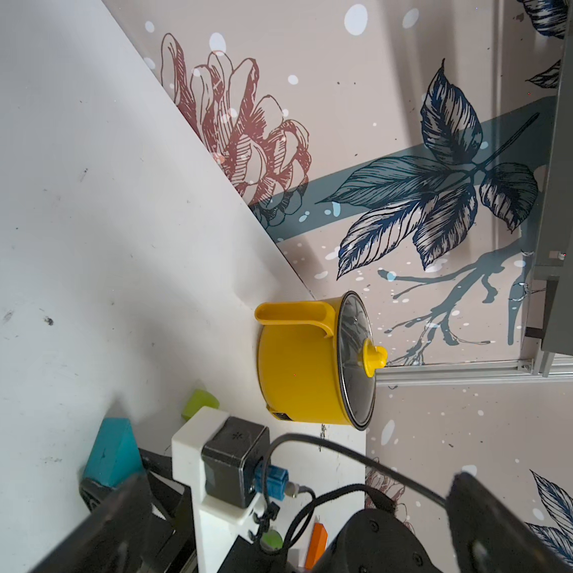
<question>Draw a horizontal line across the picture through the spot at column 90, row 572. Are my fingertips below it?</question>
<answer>No.</answer>
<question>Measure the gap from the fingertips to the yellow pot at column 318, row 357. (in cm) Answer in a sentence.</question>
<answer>The Euclidean distance from the gripper fingertips to the yellow pot at column 318, row 357 is 31.3cm.</answer>
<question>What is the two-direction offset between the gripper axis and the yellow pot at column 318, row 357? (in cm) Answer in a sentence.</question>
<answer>To line the gripper up with the yellow pot at column 318, row 357 in its own frame, it should move 2.4cm right and 15.8cm down.</answer>
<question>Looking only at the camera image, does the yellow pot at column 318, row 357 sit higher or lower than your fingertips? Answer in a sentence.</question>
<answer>The yellow pot at column 318, row 357 is higher in the camera image.</answer>
